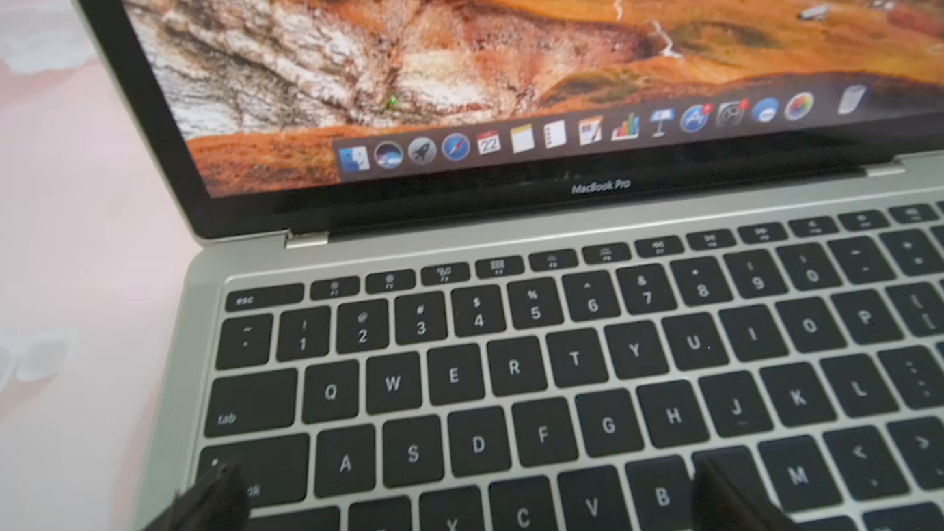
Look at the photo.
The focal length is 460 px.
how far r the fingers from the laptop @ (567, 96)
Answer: 111 millimeters
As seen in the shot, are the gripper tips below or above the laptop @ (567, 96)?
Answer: below
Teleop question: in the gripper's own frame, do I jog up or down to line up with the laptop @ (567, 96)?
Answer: up
